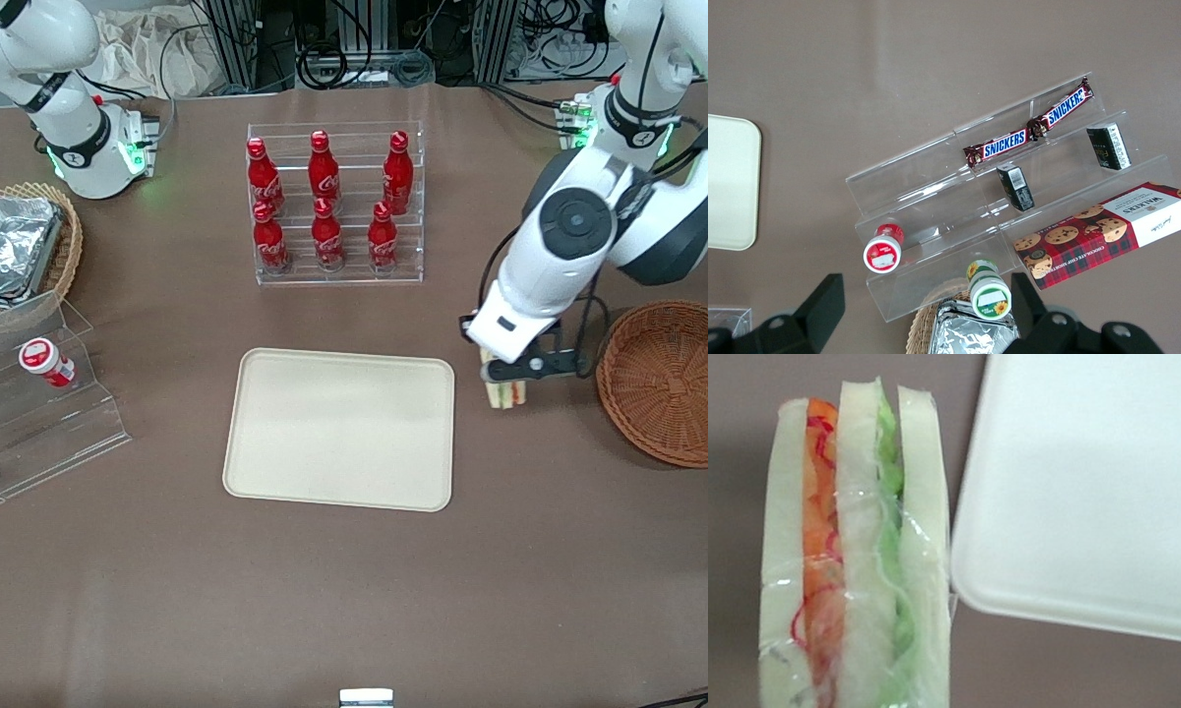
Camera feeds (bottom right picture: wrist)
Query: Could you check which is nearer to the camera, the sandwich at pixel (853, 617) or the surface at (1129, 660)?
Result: sandwich at pixel (853, 617)
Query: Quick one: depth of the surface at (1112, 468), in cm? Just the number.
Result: 33.2
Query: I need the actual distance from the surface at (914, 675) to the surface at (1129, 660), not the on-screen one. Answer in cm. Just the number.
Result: 30.1
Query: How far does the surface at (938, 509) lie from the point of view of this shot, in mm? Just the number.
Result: 130
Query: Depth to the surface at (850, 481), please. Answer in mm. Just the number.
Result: 123
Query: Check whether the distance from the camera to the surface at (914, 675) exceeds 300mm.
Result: nope
